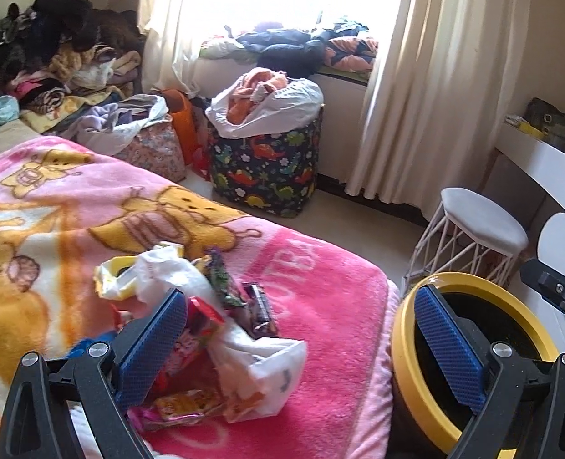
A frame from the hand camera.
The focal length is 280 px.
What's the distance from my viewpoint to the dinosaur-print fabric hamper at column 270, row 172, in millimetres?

1152

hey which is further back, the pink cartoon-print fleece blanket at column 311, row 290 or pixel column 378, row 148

pixel column 378, row 148

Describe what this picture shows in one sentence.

A cluttered bedroom with crumpled wrappers on a cartoon-print blanket, a round bin beside the bed, and piles of clothes and bags near a curtained window.

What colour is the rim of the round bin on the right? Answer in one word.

Yellow

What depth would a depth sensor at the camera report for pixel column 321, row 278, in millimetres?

327

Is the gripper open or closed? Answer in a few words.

It is open.

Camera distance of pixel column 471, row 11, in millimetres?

744

